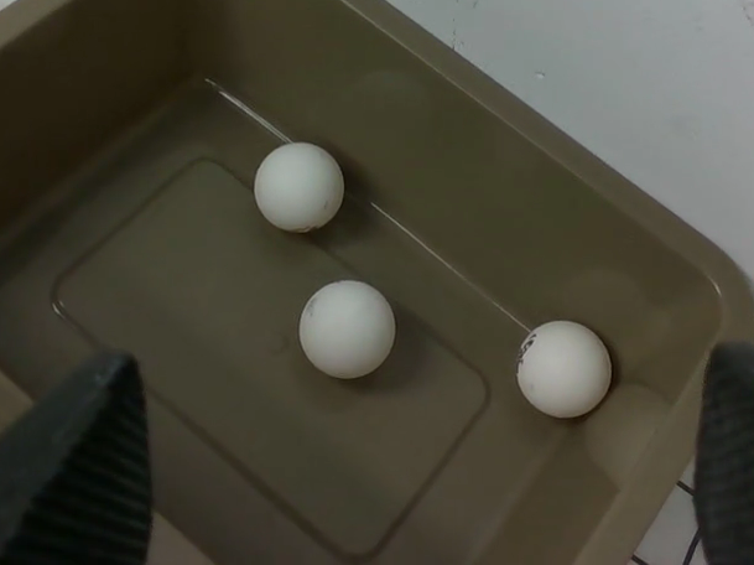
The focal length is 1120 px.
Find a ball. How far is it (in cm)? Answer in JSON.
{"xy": [346, 321], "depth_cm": 46.1}
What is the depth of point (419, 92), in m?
0.483
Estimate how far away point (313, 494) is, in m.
0.452
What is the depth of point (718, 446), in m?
0.112
